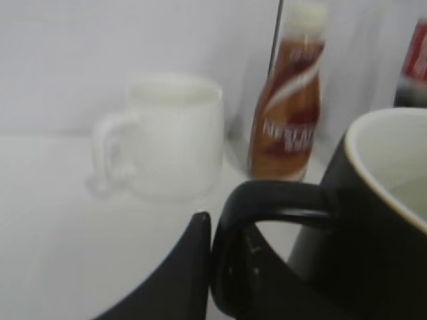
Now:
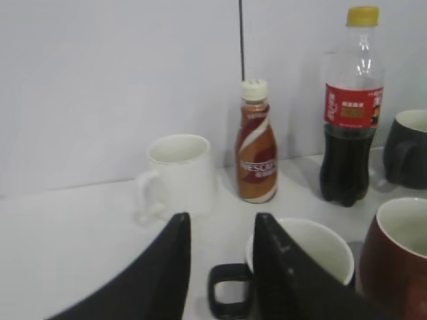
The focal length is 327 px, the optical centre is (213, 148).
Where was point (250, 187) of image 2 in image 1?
[271, 162]
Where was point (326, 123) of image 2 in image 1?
[405, 82]
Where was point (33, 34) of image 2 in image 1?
out of view
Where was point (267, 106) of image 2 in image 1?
[321, 43]
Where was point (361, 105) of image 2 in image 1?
out of view
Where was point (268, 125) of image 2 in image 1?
[316, 74]
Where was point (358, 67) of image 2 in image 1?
out of view
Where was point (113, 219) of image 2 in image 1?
[58, 182]
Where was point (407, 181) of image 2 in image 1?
out of view
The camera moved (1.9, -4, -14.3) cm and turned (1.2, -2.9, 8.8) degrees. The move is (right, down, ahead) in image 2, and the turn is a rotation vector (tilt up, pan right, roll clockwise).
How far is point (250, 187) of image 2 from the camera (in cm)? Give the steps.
Same point in image 1: (271, 162)
Lens distortion: small
With the camera's turn undone = (271, 162) rotated by (-1.2, 2.9, -8.8) degrees = (290, 159)
Disparity in x = 290 - 250 = 40 px
Pixels from centre = 290 - 213 = 77 px
Depth = (focal length × move right - pixels from centre × move ahead) / disparity = (327 × 1.9 - 77 × (-14.3)) / 40 = (621.3 - (-1101.1)) / 40 = 1722.4 / 40 = 43.1 cm
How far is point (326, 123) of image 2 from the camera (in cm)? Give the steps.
Same point in image 1: (405, 82)
Lens distortion: small
With the camera's turn undone = (405, 82) rotated by (-1.2, 2.9, -8.8) degrees = (415, 57)
Disparity in x = 415 - 326 = 89 px
Pixels from centre = 415 - 213 = 202 px
Depth = (focal length × move right - pixels from centre × move ahead) / disparity = (327 × 1.9 - 202 × (-14.3)) / 89 = (621.3 - (-2888.6)) / 89 = 3509.9 / 89 = 39.4 cm
